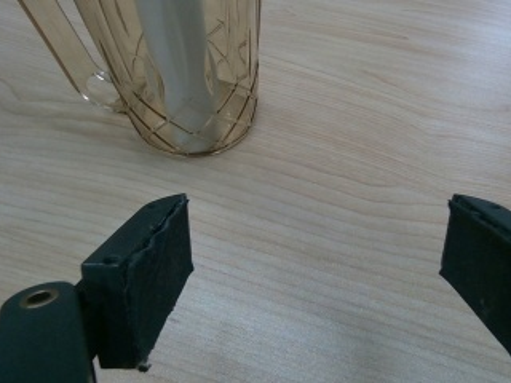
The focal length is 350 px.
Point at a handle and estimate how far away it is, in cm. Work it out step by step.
Pixel: (82, 61)
Endpoints: (57, 63), (83, 45)
Size in the image = sqrt((83 - 57)**2 + (63 - 45)**2) = 32 px
Real size ~ 1.6 cm
Distance = focal length * real size / size in the image = 350 * 1.6 / 32 = 17.5 cm
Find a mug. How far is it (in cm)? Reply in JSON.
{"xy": [178, 45], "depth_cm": 13.9}
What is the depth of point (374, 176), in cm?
18.3
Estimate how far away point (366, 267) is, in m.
0.151
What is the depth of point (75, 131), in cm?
19.1
